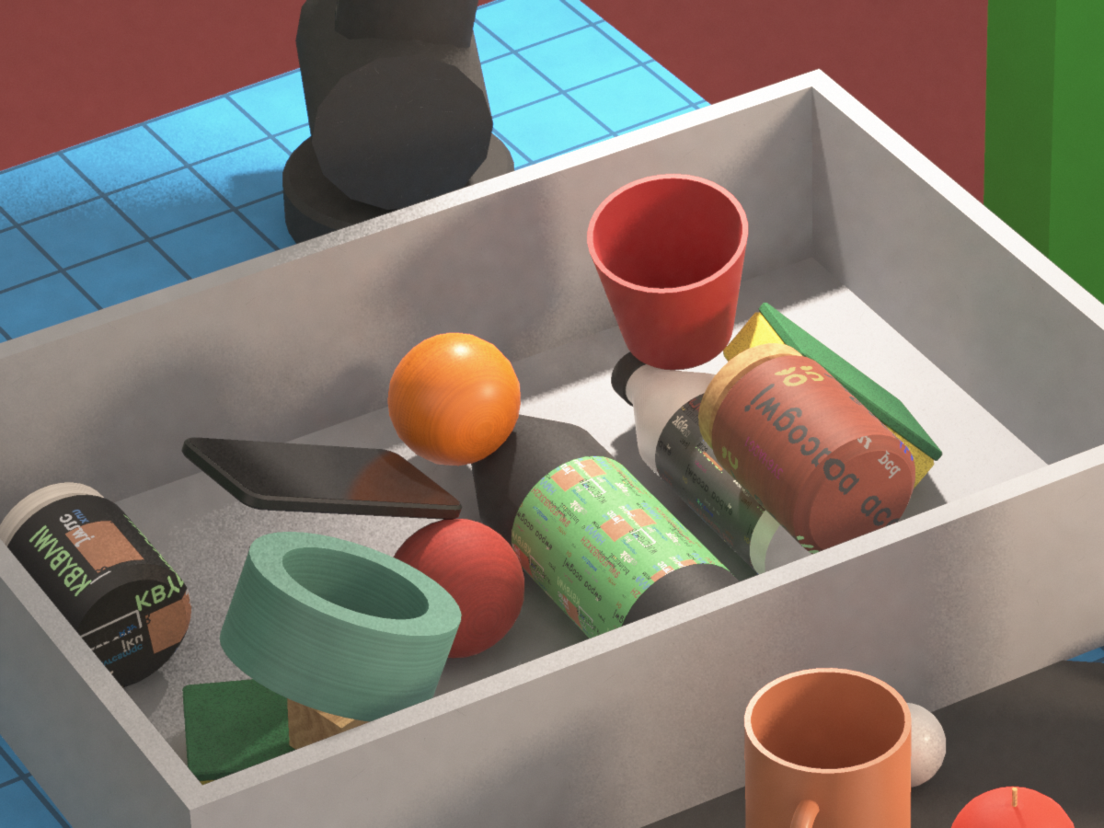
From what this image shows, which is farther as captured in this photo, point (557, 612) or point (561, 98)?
point (561, 98)

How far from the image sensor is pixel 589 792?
8.208ft

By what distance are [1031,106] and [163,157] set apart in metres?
0.960

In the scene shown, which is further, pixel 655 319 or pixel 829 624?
pixel 655 319

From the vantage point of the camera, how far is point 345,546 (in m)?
2.526

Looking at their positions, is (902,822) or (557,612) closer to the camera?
(902,822)

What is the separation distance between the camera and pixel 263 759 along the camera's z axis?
252.3 cm

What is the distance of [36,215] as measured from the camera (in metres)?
3.010

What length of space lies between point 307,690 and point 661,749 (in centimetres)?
18.9

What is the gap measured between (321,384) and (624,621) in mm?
304

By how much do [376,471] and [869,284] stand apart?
388 millimetres

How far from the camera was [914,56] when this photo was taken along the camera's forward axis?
4376mm

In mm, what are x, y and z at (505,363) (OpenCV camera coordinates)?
(-24, -26, 2665)

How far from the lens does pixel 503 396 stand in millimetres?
2656

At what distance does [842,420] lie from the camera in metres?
2.576

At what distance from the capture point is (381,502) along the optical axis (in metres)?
2.591

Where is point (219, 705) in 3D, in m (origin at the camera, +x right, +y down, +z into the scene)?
(-0.168, 0.147, 2.560)
